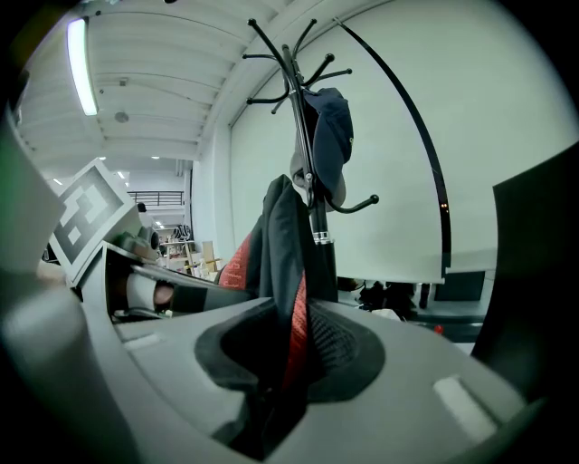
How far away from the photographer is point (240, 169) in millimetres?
1357

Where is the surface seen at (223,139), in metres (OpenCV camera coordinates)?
(-0.884, -1.222, 1.502)

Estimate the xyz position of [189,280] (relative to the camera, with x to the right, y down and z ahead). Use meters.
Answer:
(-0.081, 0.039, 0.091)

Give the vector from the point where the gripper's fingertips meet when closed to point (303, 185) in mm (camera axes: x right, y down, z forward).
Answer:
(39, -170, 229)

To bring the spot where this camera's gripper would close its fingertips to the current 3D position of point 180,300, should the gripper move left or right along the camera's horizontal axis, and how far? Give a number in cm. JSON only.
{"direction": "left", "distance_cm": 7.2}

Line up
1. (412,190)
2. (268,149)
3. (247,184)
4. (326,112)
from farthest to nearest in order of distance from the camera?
(247,184) > (268,149) > (412,190) > (326,112)

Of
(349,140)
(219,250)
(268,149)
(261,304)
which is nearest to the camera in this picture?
(261,304)

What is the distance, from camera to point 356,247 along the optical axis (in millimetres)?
572

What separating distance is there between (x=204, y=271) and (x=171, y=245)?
239.2cm

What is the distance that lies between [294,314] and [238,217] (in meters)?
1.48

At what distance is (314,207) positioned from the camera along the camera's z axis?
0.26 metres

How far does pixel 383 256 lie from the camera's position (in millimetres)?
491

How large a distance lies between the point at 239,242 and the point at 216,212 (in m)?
0.44

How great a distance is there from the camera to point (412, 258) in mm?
409

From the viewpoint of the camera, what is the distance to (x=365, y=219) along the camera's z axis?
0.54m

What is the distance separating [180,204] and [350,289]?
26.078 ft

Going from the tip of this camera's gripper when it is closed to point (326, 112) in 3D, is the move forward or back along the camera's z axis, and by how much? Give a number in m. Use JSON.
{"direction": "forward", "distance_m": 0.078}

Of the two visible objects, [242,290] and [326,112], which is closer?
[242,290]

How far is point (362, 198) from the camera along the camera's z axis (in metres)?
0.54

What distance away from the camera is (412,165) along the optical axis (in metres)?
0.38

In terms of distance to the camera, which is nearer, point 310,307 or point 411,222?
point 310,307

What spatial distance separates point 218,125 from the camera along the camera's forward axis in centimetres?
145.5

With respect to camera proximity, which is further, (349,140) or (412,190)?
(412,190)

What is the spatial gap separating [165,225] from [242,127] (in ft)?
22.95

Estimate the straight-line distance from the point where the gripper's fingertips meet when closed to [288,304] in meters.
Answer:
0.01

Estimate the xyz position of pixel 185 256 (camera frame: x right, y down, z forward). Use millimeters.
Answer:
(-2146, 522, 2376)

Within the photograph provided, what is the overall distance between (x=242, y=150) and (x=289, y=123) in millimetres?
743
